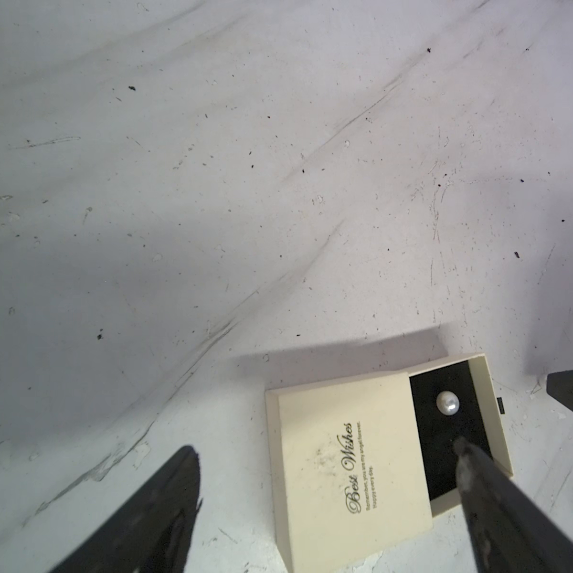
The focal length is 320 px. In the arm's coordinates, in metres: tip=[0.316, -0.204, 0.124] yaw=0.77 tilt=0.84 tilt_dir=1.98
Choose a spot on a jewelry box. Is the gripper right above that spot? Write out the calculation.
Jewelry box: pixel (327, 475)
Spot straight below the gripper: (282, 434)
Gap right in the picture ≈ 0.024 m
Gap up in the picture ≈ -0.019 m
Picture right, in the arm's axes = (cos(yaw), sin(yaw)) = (cos(0.77), sin(0.77)) = (0.718, 0.696)
Picture up, in the arm's axes = (-sin(yaw), cos(yaw)) = (-0.696, 0.718)
Move = gap right × picture right + gap up × picture up = 0.024 × (0.718, 0.696) + (-0.019) × (-0.696, 0.718) = (0.030, 0.003) m
Target = tip + move = (0.316, -0.204) + (0.030, 0.003) = (0.346, -0.201) m
Length of the move = √(0.030² + 0.003²) = 0.030 m
Lined up (within 0.02 m)? 0.030 ≥ 0.02, so no
